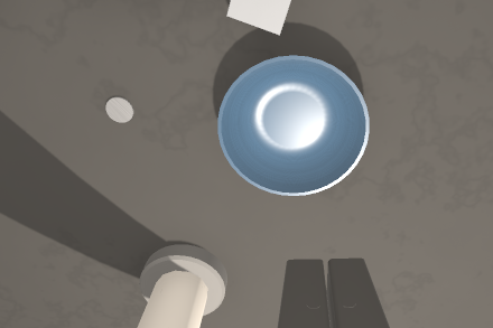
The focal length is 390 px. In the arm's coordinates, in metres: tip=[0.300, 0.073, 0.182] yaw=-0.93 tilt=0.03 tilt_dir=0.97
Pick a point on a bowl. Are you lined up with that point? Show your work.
Bowl: pixel (292, 125)
Going straight down, the gripper lands at: (303, 62)
Gap right in the picture: about -0.008 m
Gap up in the picture: about -0.060 m
Picture right, in the arm's axes = (cos(yaw), sin(yaw)) = (cos(-0.93), sin(-0.93)) = (0.598, -0.802)
Picture up, in the arm's axes = (-sin(yaw), cos(yaw)) = (0.802, 0.598)
Move = gap right * picture right + gap up * picture up = -0.008 * (0.598, -0.802) + (-0.060) * (0.802, 0.598) = (-0.053, -0.029) m
Target = tip + move = (0.300, 0.073) + (-0.053, -0.029) = (0.247, 0.044) m
Distance to move = sqrt((-0.053)^2 + (-0.029)^2) = 0.060 m
Lined up (within 0.02 m)? 0.060 >= 0.02, so no
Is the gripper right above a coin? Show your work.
Coin: pixel (119, 110)
Going straight down, the gripper lands at: (303, 62)
Gap right in the picture: about -0.158 m
Gap up in the picture: about -0.045 m
Picture right, in the arm's axes = (cos(yaw), sin(yaw)) = (cos(-0.93), sin(-0.93)) = (0.598, -0.802)
Picture up, in the arm's axes = (-sin(yaw), cos(yaw)) = (0.802, 0.598)
Move = gap right * picture right + gap up * picture up = -0.158 * (0.598, -0.802) + (-0.045) * (0.802, 0.598) = (-0.131, 0.100) m
Target = tip + move = (0.300, 0.073) + (-0.131, 0.100) = (0.169, 0.173) m
Distance to move = sqrt((-0.131)^2 + 0.100^2) = 0.165 m
Lined up (within 0.02 m)? 0.165 >= 0.02, so no
